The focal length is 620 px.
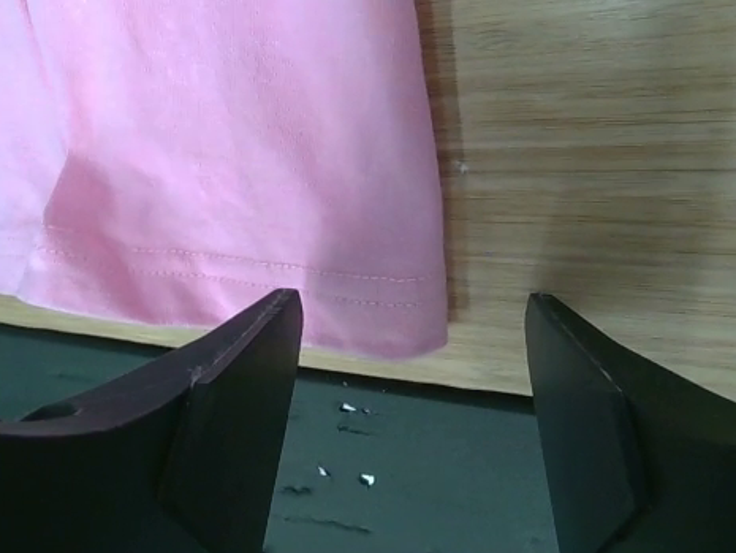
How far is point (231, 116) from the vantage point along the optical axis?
158 mm

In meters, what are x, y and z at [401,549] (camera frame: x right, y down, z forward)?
(0.011, 0.089, 0.208)

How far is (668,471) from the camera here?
0.205 feet

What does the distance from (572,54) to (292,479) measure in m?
0.17

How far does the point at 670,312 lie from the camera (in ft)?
0.44

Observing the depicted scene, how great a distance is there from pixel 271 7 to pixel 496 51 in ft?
0.18

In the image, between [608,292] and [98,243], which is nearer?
[608,292]

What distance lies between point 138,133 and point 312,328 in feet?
0.23

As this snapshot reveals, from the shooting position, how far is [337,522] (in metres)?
0.22

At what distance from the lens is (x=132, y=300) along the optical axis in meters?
0.18

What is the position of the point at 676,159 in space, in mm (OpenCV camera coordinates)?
(63, -24, 119)

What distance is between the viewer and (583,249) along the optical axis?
0.451 ft

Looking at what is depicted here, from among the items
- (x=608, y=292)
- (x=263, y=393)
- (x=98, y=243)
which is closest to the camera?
(x=263, y=393)

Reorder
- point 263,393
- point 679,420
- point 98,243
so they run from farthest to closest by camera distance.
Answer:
point 98,243
point 263,393
point 679,420

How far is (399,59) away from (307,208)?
4.5 cm

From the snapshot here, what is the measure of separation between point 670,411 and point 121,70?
6.09 inches

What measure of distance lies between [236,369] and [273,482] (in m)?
0.04

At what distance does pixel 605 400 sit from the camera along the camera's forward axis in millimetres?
84

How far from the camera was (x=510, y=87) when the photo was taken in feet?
0.42

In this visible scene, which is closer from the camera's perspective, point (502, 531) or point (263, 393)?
point (263, 393)

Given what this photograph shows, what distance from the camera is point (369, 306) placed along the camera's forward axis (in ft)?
0.53

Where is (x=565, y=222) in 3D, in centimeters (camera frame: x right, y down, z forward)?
(4.5, -1.2, 13.6)
